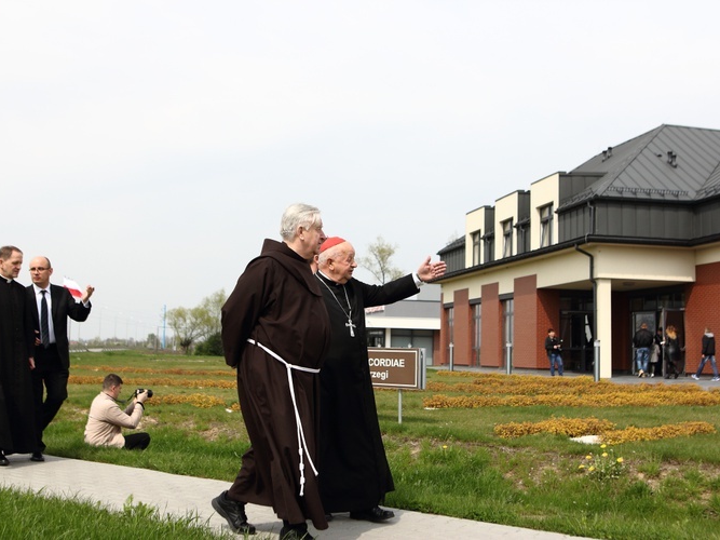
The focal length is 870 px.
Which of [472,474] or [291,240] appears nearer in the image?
[291,240]

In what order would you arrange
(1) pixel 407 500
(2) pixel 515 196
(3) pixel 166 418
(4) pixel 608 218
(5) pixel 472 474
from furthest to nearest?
(2) pixel 515 196 > (4) pixel 608 218 > (3) pixel 166 418 > (5) pixel 472 474 > (1) pixel 407 500

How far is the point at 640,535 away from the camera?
5662mm

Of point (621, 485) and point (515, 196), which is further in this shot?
point (515, 196)

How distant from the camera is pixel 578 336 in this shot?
37.6 m

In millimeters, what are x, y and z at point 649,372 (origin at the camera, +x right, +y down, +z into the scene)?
(10652, 3757, 32222)

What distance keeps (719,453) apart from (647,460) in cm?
81

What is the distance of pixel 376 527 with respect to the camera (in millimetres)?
6002

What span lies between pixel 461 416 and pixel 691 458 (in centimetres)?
488

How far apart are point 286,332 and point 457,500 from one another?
7.61ft

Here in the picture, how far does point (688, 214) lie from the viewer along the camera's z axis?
31423 mm

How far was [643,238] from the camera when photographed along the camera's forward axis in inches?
1220

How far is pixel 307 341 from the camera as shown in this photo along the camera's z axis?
17.8ft

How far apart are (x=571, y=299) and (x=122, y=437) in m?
30.0

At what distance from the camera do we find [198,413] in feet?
40.7

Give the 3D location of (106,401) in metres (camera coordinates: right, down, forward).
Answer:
(-2.86, 1.48, 9.78)

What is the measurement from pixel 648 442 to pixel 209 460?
445cm

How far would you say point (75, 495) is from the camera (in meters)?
6.37

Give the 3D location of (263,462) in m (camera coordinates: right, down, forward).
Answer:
(-0.59, 1.18, 5.35)

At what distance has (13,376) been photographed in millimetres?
8748

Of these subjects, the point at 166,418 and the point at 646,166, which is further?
the point at 646,166

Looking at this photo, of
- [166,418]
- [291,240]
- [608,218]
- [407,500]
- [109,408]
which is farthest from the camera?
[608,218]

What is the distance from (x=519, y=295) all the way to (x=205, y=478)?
3207 centimetres
